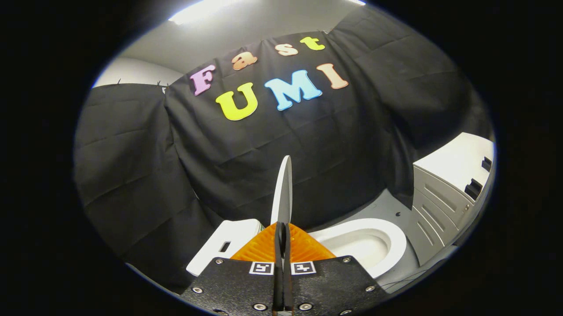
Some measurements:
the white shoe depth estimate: no white shoe visible
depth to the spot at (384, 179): 1075 mm
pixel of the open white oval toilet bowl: (387, 237)
